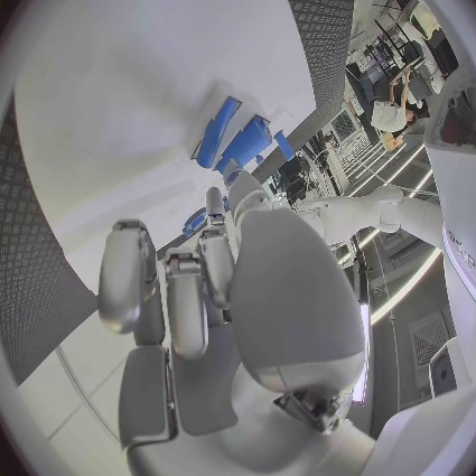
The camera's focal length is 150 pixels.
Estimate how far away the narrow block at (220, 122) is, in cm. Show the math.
True size ≈ 5.5 cm
Opposite edges: (200, 166), (232, 98)
Apparent size = √((232 - 200)² + (166 - 98)²) = 75 px
Distance from the camera = focal length · true size / apparent size = 150 · 5.5 / 75 = 11.0 cm
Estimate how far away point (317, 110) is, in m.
0.292
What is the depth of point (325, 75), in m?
0.162
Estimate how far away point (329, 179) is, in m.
0.743
